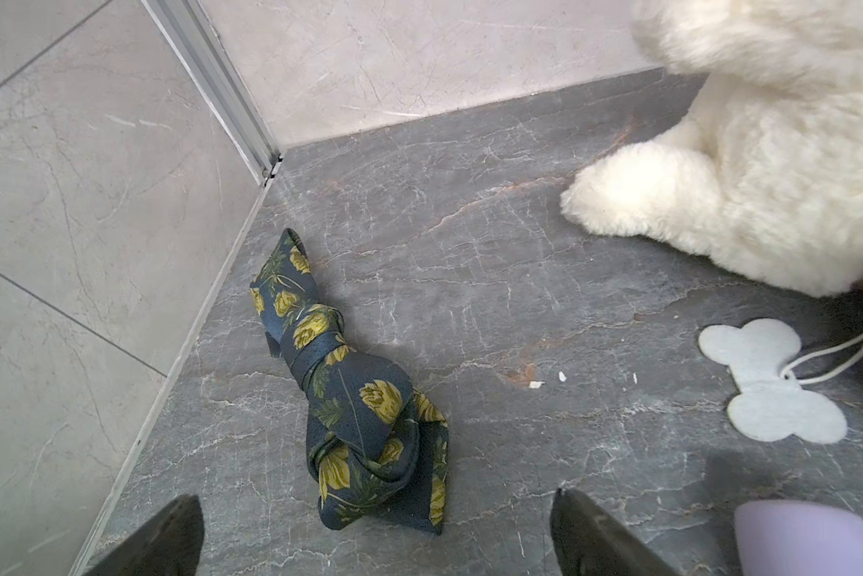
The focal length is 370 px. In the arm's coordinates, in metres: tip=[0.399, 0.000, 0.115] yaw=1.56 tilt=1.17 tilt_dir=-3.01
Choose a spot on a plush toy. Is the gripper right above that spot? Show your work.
Plush toy: pixel (766, 186)
Where the gripper would land: (446, 566)
Gap right in the image ≈ 0.157 m
Gap up in the image ≈ 0.110 m
Image right, in the arm's axes = (cos(yaw), sin(yaw)) = (cos(1.56), sin(1.56)) = (0.011, 1.000)
Image up, in the arm's axes = (-sin(yaw), cos(yaw)) = (-1.000, 0.011)
Move = gap right × image right + gap up × image up = 0.157 × (0.011, 1.000) + 0.110 × (-1.000, 0.011) = (-0.108, 0.158) m
Goal = tip + move = (0.399, 0.000) + (-0.108, 0.158) = (0.291, 0.158) m
Distance to move = √((-0.108)² + 0.158²) = 0.191 m
Lined up (within 0.02 m)? 0.191 ≥ 0.02, so no
